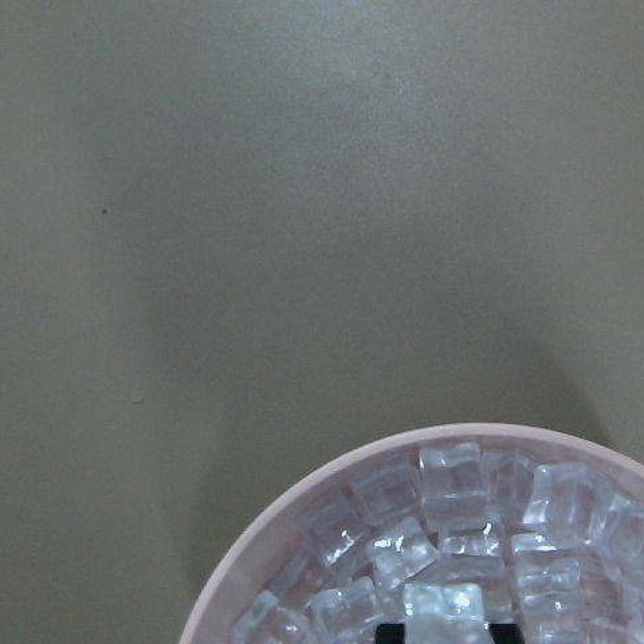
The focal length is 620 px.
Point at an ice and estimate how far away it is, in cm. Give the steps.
Pixel: (454, 493)
Edges: (423, 489), (481, 483)
Span in the image = sqrt((481 - 423)^2 + (489 - 483)^2) = 58 px
True span ≈ 2.1 cm
Depth = focal length * true span / span in the image = 620 * 2.1 / 58 = 22.4 cm
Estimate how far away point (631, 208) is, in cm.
29.5
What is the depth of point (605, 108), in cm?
30.0
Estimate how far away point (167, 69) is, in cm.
31.5
